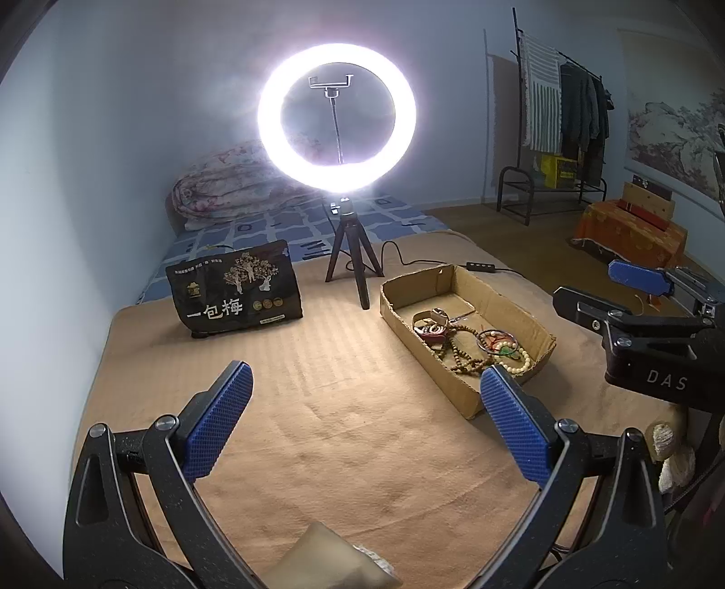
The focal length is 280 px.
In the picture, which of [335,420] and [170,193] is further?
[170,193]

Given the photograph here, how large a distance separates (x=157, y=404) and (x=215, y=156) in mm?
1014

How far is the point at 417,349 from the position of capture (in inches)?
14.68

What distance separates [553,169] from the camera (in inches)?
65.97

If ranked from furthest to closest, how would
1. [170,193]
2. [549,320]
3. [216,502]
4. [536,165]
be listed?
[536,165] > [170,193] > [549,320] > [216,502]

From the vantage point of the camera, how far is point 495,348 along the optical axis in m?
0.390

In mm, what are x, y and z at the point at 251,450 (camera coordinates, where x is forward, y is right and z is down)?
(281, -138, 202)

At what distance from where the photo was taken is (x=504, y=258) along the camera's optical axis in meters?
1.352

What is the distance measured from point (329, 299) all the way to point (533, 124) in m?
1.952

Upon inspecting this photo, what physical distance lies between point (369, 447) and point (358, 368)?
0.419 feet

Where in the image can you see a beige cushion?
(326,560)

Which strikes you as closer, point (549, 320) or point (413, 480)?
point (413, 480)

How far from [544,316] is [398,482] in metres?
0.401

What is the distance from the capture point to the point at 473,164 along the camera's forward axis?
1945 mm

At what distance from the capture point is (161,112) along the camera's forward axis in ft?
2.721

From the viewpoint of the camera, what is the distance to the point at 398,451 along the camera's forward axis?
0.279 m

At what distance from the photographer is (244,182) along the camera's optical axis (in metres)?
1.052

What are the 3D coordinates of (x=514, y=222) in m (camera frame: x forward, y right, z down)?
(1.747, 1.067, -0.452)
